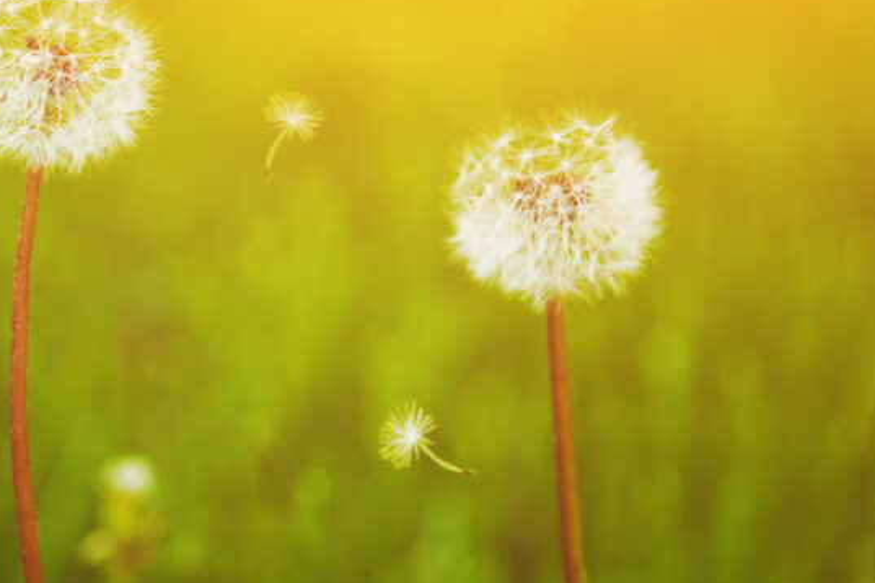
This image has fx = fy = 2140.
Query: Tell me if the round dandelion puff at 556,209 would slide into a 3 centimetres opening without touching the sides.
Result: Nope
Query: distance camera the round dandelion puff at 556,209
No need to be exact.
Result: Depth: 45 centimetres.
